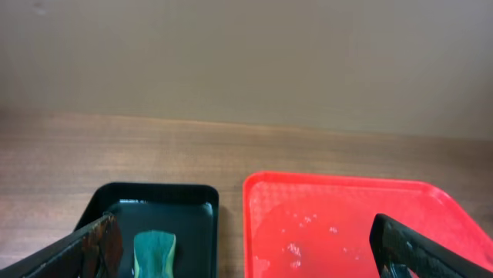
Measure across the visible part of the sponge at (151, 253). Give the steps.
Real span ~ 4.9 cm
Edge pixels: (134, 253), (174, 254)
Apparent span = sqrt((174 - 134)**2 + (254 - 253)**2) = 40 px
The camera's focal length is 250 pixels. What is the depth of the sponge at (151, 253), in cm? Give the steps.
Distance = focal length * real span / apparent span = 250 * 4.9 / 40 = 30.6 cm
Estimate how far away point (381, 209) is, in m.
0.45
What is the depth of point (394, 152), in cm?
60.9
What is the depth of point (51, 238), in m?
0.34
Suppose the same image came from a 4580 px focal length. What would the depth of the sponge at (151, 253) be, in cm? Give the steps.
Distance = focal length * real span / apparent span = 4580 * 4.9 / 40 = 561.0 cm
